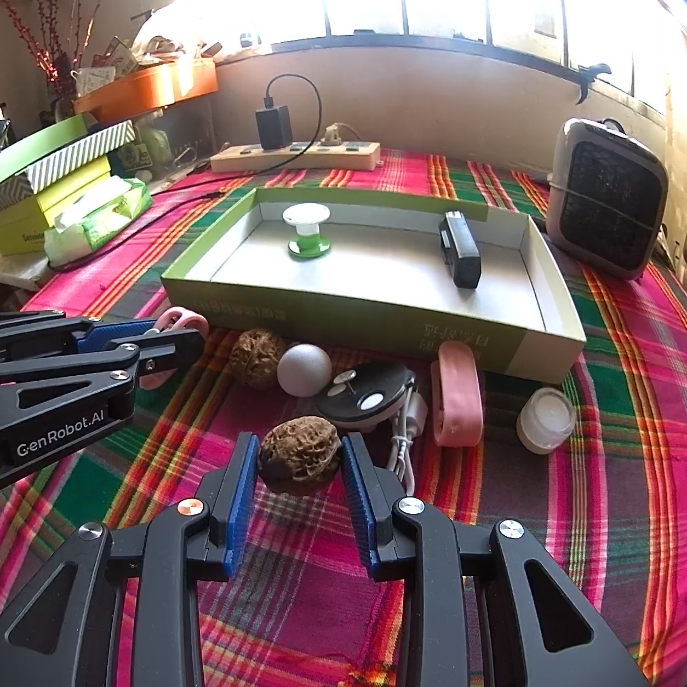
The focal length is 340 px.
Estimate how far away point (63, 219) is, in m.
0.289
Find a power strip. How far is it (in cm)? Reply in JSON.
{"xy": [354, 154], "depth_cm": 37.8}
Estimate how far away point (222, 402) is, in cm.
16.7
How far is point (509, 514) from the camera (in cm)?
11.0
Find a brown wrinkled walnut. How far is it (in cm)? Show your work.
Location: (299, 461)
Edge pixels: (297, 496), (299, 417)
Apparent size = √((299 - 297)² + (496 - 417)²) = 79 px
Physical size ≈ 2.7 cm
Depth = focal length · physical size / apparent size = 340 · 2.7 / 79 = 11.6 cm
